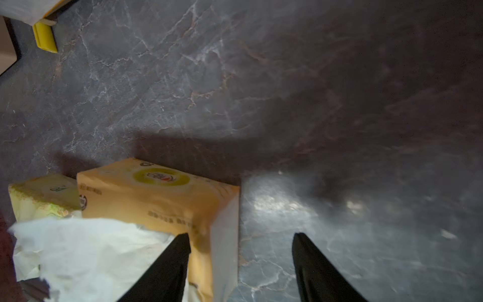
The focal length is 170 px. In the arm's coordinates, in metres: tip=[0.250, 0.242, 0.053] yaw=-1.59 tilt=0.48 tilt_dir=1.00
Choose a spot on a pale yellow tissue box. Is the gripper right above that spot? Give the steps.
Pale yellow tissue box: at (134, 191)
Going straight down, the gripper lands at: (261, 205)
Error right in the image: about -0.073 m
Error up in the image: about 0.019 m
Image right, in the arm's axes = (cos(yaw), sin(yaw)) = (cos(-1.59), sin(-1.59)) = (-0.019, -1.000)
Image up, in the arm's axes = (-sin(yaw), cos(yaw)) = (1.000, -0.019)
Move = error right * image right + error up * image up = -0.073 * (-0.019, -1.000) + 0.019 * (1.000, -0.019) = (0.020, 0.073) m
Target = tip + move = (0.250, 0.242) + (0.020, 0.073) = (0.270, 0.315) m
Length of the move = sqrt(0.020^2 + 0.073^2) = 0.076 m
Lined up (within 0.02 m)? 0.076 >= 0.02, so no
